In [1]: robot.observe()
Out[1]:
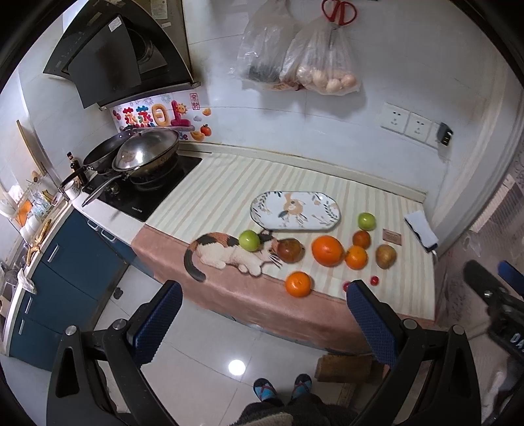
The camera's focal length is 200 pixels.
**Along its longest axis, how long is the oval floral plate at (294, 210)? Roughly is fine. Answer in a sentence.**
Measured along its longest side, the oval floral plate at (294, 210) is about 283 mm.

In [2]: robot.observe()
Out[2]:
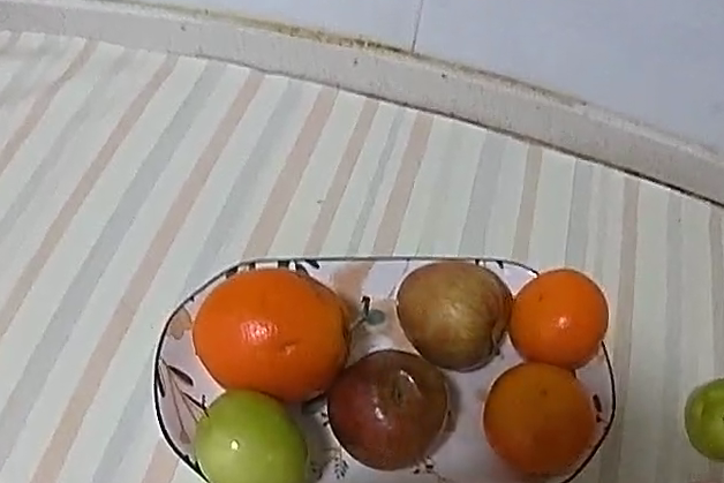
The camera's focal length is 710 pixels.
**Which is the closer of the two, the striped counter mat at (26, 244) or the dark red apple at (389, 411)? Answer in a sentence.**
For the striped counter mat at (26, 244) versus the dark red apple at (389, 411), closer to the camera is the dark red apple.

